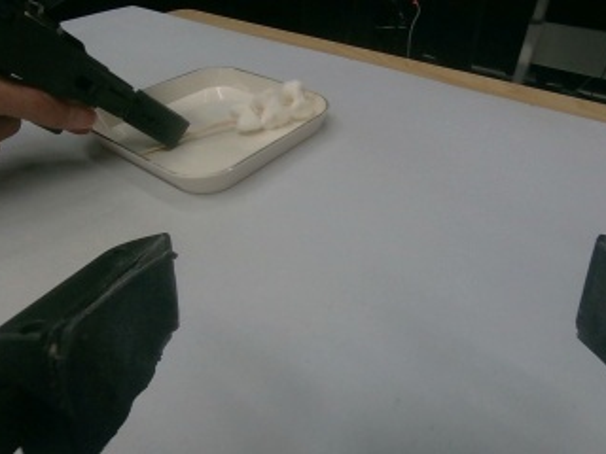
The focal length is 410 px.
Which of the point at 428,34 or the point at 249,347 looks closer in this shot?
the point at 249,347

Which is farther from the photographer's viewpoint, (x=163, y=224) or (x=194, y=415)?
(x=163, y=224)

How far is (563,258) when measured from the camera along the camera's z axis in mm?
218

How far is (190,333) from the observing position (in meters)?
0.194

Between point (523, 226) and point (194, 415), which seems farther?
point (523, 226)

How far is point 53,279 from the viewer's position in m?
0.225

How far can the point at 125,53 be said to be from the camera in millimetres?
486

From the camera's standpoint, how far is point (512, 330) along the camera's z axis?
18.5 centimetres

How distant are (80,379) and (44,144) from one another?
12.95 inches

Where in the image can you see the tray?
(216, 171)

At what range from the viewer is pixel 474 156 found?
0.301 meters

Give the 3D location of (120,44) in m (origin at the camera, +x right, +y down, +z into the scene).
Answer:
(-0.219, -0.221, 0.513)

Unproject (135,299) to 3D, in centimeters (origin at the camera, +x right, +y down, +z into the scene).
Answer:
(-2.9, 1.2, 7.3)

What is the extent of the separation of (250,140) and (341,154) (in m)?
0.072

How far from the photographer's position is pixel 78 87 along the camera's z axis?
25.4cm

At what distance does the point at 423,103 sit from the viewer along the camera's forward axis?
1.218 feet

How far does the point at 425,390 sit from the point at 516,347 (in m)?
0.049

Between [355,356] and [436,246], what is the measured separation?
8.5 centimetres
